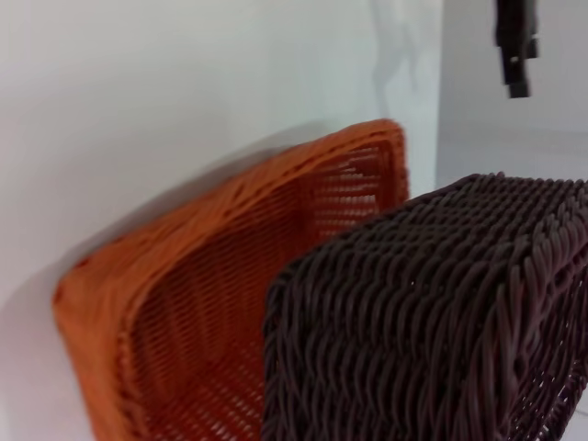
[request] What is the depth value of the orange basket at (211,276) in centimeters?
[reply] ~40.3 cm
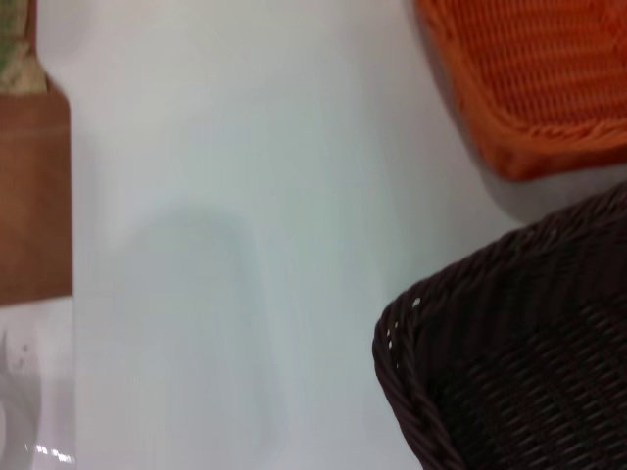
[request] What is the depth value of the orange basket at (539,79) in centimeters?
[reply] ~43.2 cm
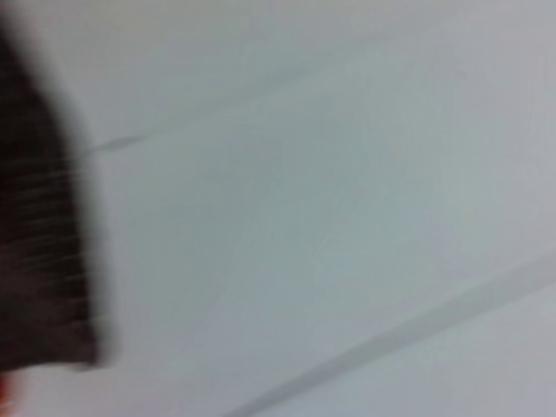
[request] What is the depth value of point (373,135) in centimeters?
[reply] ~60.2 cm
